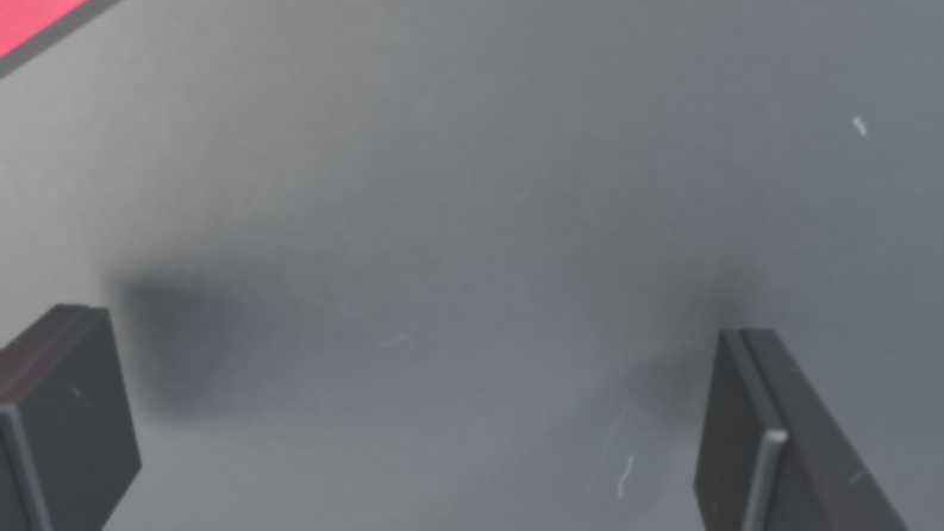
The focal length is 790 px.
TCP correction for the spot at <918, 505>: 6 cm right and 2 cm down
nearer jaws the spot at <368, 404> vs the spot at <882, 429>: the spot at <368, 404>
